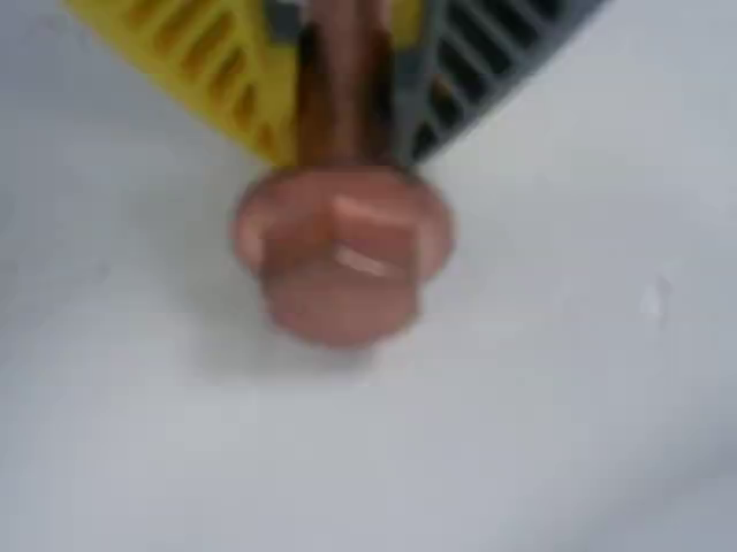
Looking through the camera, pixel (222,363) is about 144 mm away.
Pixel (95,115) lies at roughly 120 mm from the camera.
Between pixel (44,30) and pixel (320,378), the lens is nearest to pixel (44,30).
